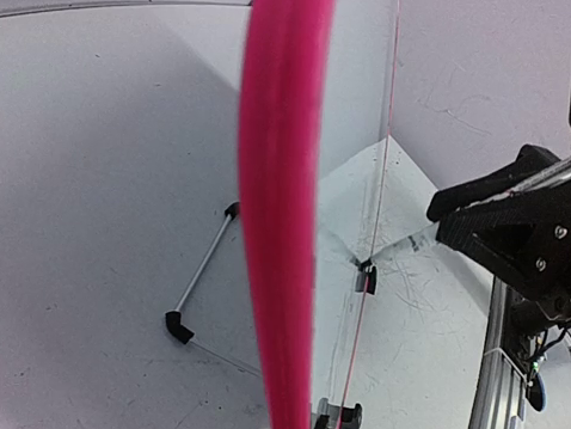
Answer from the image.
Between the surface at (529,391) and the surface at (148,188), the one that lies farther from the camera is the surface at (529,391).
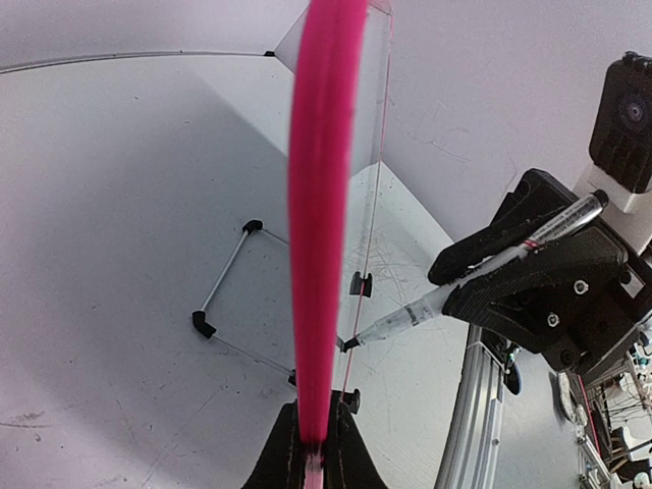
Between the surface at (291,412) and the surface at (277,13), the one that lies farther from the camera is the surface at (277,13).
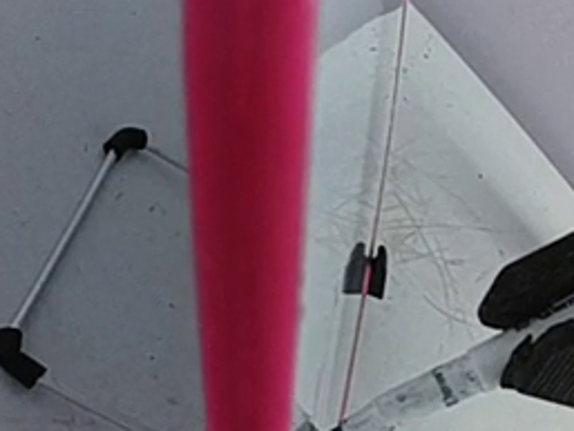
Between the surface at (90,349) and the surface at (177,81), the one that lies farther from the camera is the surface at (177,81).
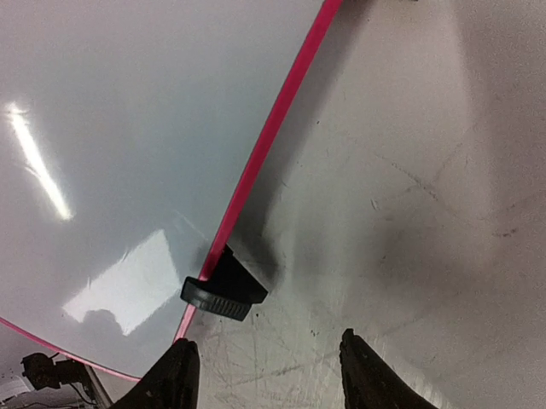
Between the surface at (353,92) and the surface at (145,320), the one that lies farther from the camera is the surface at (145,320).
